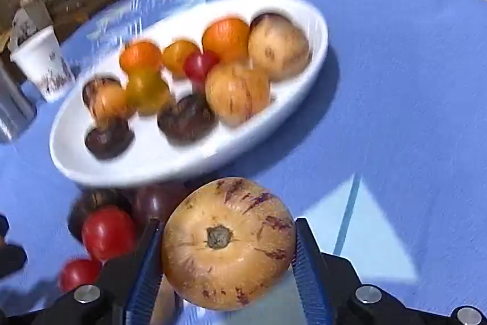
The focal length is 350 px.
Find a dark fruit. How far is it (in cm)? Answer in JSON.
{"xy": [187, 119], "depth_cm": 23.7}
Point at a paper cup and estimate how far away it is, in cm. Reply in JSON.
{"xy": [39, 57], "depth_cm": 40.1}
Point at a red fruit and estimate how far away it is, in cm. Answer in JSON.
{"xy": [108, 232], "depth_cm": 16.8}
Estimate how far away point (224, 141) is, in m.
0.194
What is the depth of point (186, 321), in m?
0.164
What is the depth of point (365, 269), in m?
0.152
